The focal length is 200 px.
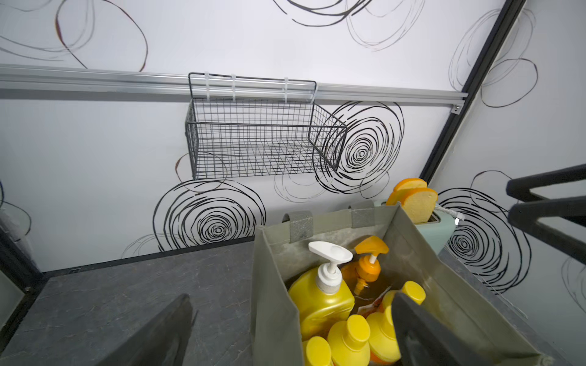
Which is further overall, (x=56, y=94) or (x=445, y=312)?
(x=56, y=94)

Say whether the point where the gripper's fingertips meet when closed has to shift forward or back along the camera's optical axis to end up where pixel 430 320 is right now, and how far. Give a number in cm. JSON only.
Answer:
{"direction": "back", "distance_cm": 2.2}

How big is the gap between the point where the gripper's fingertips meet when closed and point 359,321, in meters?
0.201

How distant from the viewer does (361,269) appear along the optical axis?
33.5 centimetres

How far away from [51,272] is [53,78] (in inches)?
18.44

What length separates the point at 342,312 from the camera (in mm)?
293

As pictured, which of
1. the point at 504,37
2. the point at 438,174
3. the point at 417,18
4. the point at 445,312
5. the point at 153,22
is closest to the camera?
the point at 445,312

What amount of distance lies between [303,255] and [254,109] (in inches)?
12.68

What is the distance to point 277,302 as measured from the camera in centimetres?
22.4

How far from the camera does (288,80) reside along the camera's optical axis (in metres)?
0.435

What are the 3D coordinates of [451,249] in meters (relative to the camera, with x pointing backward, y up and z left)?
(-0.736, -0.218, -0.579)

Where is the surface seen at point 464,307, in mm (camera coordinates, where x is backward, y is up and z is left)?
(-239, -135, -203)

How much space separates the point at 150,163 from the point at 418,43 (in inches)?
28.22

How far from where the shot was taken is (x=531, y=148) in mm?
526

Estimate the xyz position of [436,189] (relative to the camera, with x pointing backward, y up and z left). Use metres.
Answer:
(-0.771, -0.015, -0.549)

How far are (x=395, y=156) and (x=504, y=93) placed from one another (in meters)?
0.310

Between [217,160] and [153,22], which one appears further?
[217,160]

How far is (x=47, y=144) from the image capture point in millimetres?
403

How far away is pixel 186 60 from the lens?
0.394 metres

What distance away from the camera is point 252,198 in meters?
0.622

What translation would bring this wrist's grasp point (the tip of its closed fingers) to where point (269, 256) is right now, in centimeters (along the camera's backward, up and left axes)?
(-14.2, -2.7, 2.5)

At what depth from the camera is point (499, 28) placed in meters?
0.553

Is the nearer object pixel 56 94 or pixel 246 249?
pixel 56 94

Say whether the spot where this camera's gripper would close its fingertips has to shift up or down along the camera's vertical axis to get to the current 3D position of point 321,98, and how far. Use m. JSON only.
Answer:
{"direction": "up", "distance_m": 0.239}

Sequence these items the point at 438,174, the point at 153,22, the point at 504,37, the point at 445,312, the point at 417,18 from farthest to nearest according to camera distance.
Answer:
the point at 438,174 > the point at 504,37 > the point at 417,18 > the point at 153,22 > the point at 445,312

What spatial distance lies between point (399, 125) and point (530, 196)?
0.489m

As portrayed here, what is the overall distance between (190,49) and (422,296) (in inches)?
21.43
